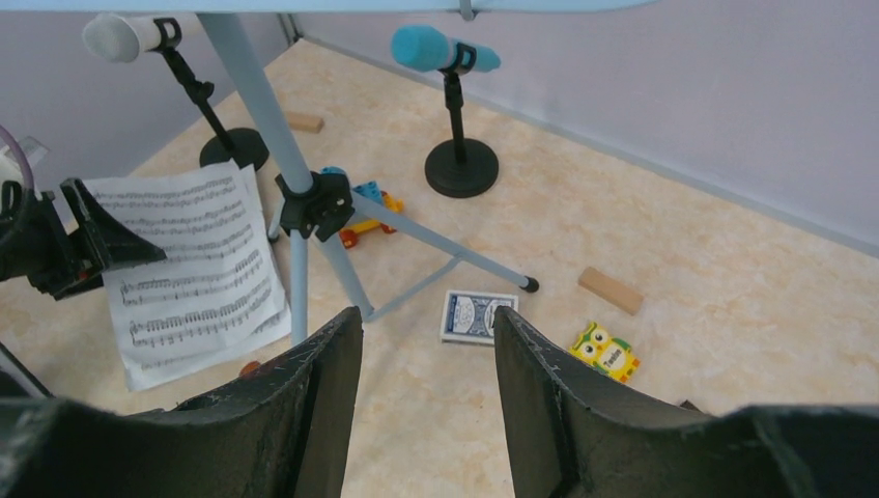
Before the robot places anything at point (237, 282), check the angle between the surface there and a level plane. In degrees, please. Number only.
7
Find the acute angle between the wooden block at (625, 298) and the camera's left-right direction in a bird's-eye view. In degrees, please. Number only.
38
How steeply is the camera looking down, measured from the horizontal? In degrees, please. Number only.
57
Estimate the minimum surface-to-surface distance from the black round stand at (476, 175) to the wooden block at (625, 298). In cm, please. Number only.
19
